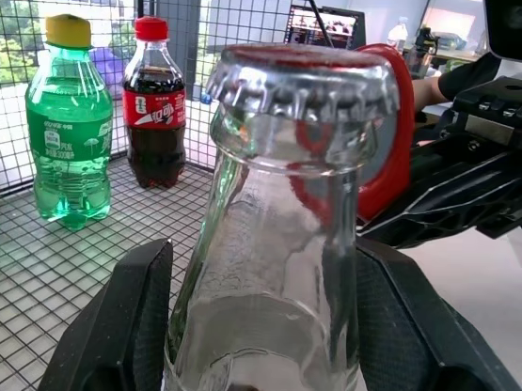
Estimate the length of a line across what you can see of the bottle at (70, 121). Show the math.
True size ≈ 5.8 cm
Edges: (29, 126), (111, 118)
Size in the image = √((111 − 29)² + (126 − 118)²) = 82 px
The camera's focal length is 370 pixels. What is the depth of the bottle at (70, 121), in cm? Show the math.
Depth = focal length × true size ÷ size in the image = 370 × 5.8 ÷ 82 = 26.2 cm
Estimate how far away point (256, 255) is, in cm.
7.7
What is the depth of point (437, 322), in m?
0.063
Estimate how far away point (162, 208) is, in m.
0.352
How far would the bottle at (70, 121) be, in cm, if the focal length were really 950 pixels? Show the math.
Depth = focal length × true size ÷ size in the image = 950 × 5.8 ÷ 82 = 67.2 cm
